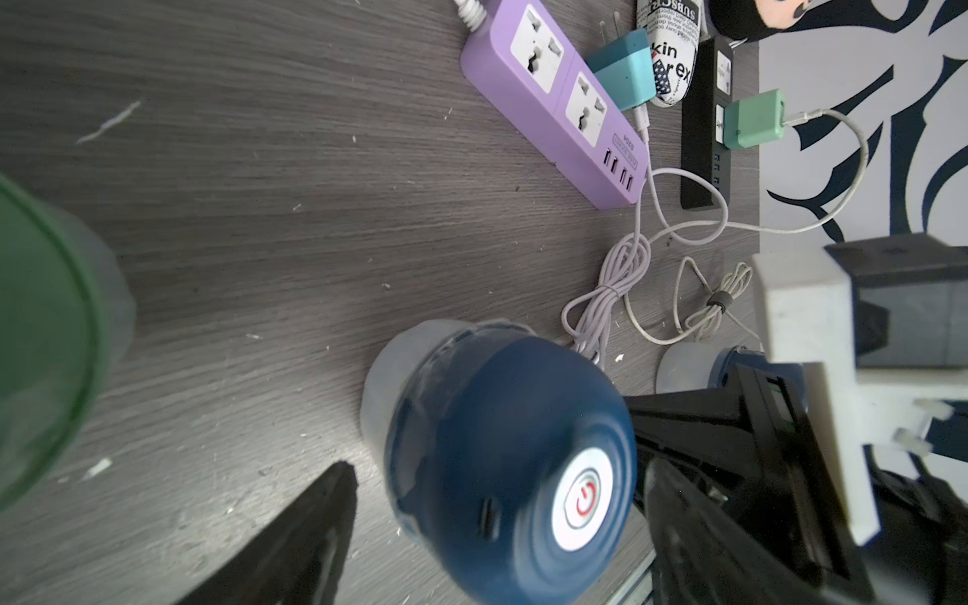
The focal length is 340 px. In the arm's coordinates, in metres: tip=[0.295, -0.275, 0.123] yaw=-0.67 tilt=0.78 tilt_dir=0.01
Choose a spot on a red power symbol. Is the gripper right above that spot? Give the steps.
Red power symbol: at (590, 484)
Where the gripper would land: (493, 482)
Error right in the image ~ 0.027 m
Error up in the image ~ -0.004 m
Image right, in the arm's axes = (cos(yaw), sin(yaw)) = (cos(-0.67), sin(-0.67)) = (0.784, -0.621)
Image up, in the arm's axes = (-sin(yaw), cos(yaw)) = (0.621, 0.784)
Move = error right * image right + error up * image up = 0.027 * (0.784, -0.621) + (-0.004) * (0.621, 0.784) = (0.019, -0.020) m
Goal = tip + move = (0.295, -0.275) + (0.019, -0.020) = (0.314, -0.295) m
Distance to move = sqrt(0.019**2 + (-0.020)**2) = 0.028 m
Lined up (within 0.02 m)? 0.028 >= 0.02, so no
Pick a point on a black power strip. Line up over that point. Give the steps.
Black power strip: at (707, 99)
Where the gripper would land: (493, 482)
Error right in the image ~ 0.328 m
Error up in the image ~ 0.230 m
Image right, in the arm's axes = (cos(yaw), sin(yaw)) = (cos(-0.67), sin(-0.67)) = (0.784, -0.621)
Image up, in the arm's axes = (-sin(yaw), cos(yaw)) = (0.621, 0.784)
Move = error right * image right + error up * image up = 0.328 * (0.784, -0.621) + 0.230 * (0.621, 0.784) = (0.400, -0.023) m
Goal = tip + move = (0.295, -0.275) + (0.400, -0.023) = (0.695, -0.298) m
Distance to move = sqrt(0.400**2 + (-0.023)**2) = 0.401 m
Already lined up (within 0.02 m)? 0.401 >= 0.02, so no
